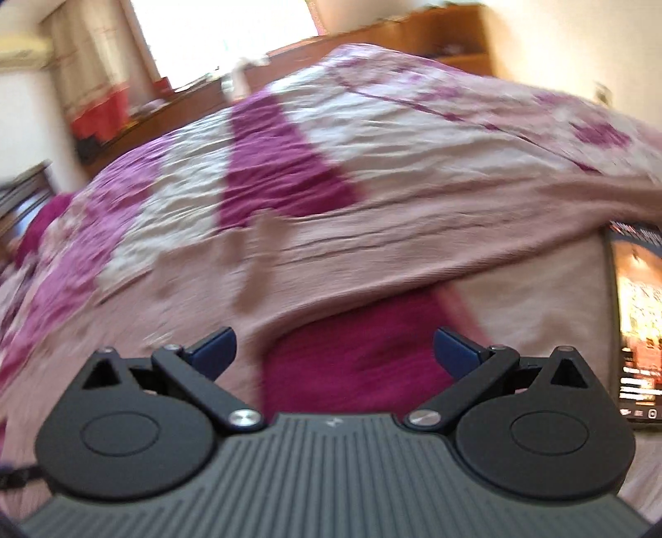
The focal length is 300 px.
camera to the spot at pixel 210,147 distance pls
Tell me briefly. -> 84.4 cm from the camera.
Which sits closer to the camera, the spot at pixel 144,173 or the spot at pixel 470,378, in this frame? Answer in a sentence. -> The spot at pixel 470,378 is the nearer one.
From where this photo was taken, how far away is the spot at pixel 509,225? Tell me briefly. -> Looks like 20.8 cm.
